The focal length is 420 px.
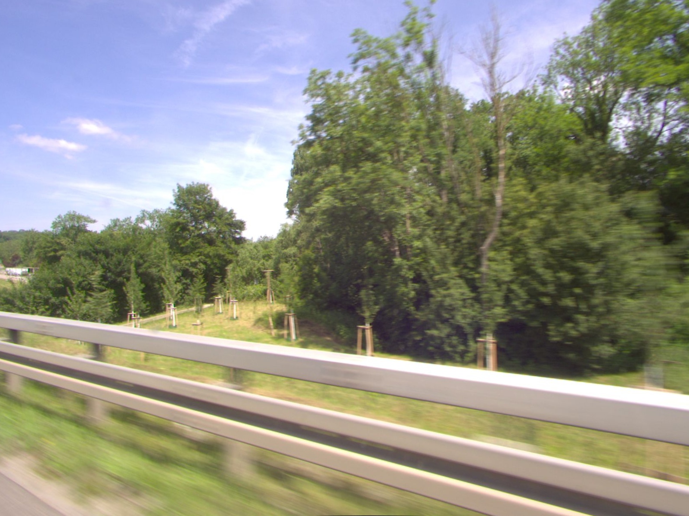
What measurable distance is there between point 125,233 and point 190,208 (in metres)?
12.1

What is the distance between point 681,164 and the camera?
25.6 m

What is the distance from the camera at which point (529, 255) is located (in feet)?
72.6

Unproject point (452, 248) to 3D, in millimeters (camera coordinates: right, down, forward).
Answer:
(5950, -494, 22857)

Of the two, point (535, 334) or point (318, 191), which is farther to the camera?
point (318, 191)

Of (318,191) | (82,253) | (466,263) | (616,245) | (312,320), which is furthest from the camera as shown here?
(82,253)

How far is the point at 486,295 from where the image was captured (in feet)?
58.8

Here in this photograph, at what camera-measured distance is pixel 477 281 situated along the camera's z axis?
69.1 feet

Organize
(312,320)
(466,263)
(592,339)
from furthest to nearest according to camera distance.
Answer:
(312,320)
(466,263)
(592,339)

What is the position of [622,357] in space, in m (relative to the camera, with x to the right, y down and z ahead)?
(12.22, 4.21, 17.85)

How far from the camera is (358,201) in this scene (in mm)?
21966

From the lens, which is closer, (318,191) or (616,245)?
(616,245)

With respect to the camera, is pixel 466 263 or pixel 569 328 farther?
pixel 466 263

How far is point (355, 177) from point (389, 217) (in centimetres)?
594

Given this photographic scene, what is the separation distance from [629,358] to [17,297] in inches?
1968

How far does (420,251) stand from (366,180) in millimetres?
13851

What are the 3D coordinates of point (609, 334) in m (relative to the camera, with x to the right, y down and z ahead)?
(11.36, 3.17, 17.49)

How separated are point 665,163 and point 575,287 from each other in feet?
52.4

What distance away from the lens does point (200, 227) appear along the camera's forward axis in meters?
62.9

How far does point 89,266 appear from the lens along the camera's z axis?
45607mm

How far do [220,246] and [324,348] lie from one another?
131 ft

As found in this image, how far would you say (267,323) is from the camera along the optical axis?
33739mm

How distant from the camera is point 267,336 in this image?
30.3m
